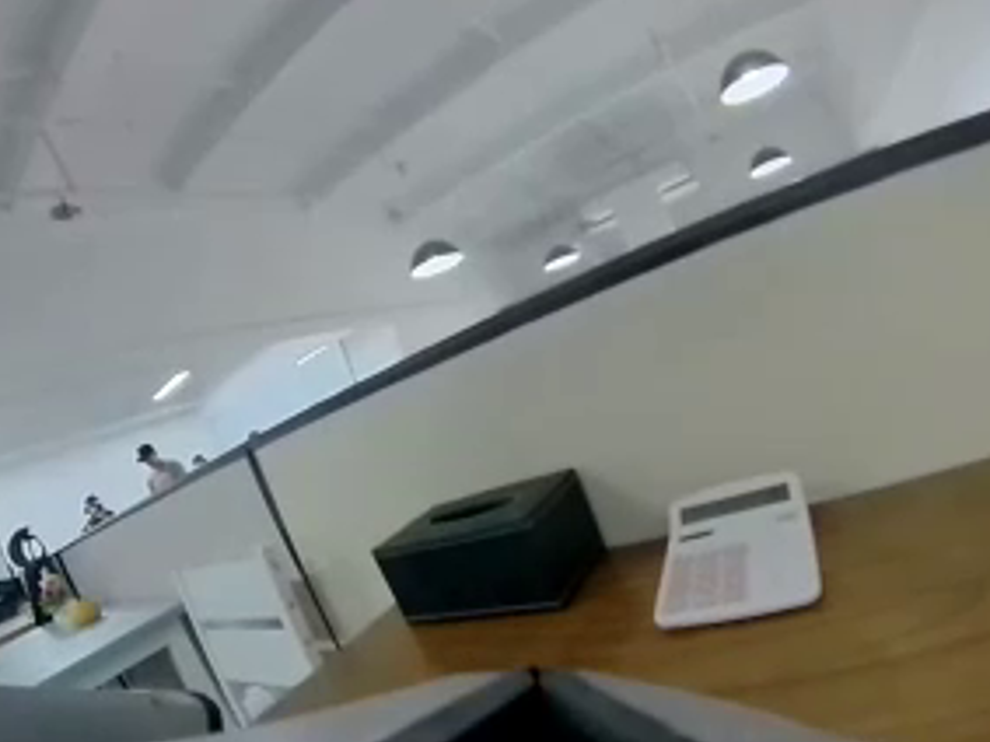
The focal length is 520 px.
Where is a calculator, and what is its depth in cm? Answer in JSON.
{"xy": [746, 551], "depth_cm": 38.0}
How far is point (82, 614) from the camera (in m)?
1.144
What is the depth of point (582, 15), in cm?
334.9
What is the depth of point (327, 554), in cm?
76.4
